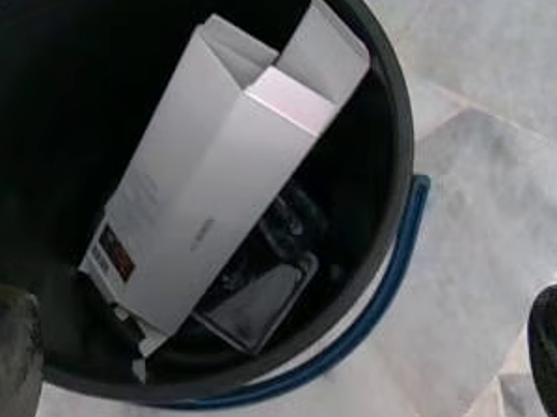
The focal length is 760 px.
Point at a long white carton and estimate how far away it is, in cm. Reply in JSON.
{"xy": [241, 114], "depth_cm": 48.2}
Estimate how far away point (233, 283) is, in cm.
67.9
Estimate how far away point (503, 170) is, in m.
0.688
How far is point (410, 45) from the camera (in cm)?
72.2
